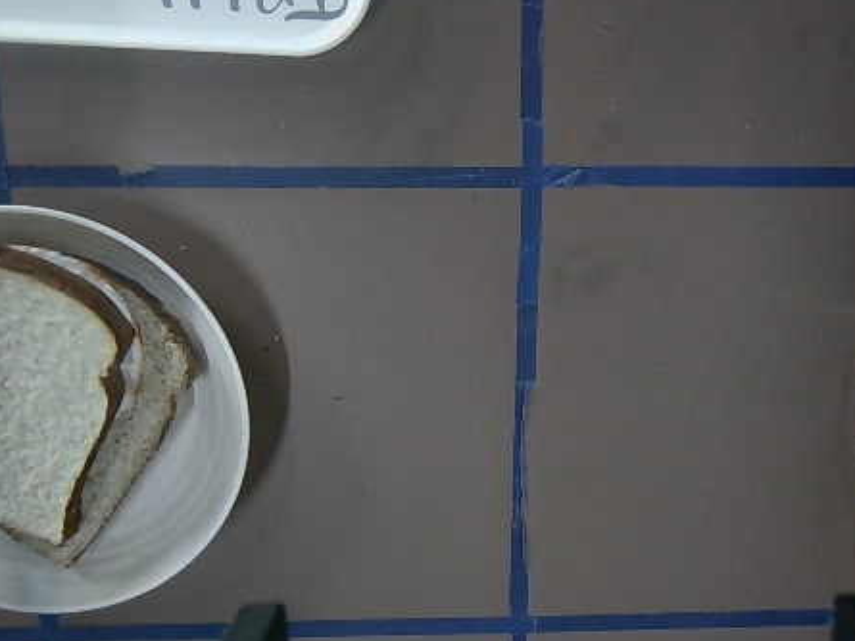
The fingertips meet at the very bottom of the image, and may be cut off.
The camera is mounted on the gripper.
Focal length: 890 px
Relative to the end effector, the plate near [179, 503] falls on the left.
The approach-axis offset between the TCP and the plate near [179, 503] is 274 millimeters.
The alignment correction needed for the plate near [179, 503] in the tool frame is 165 millimeters left and 75 millimeters down.
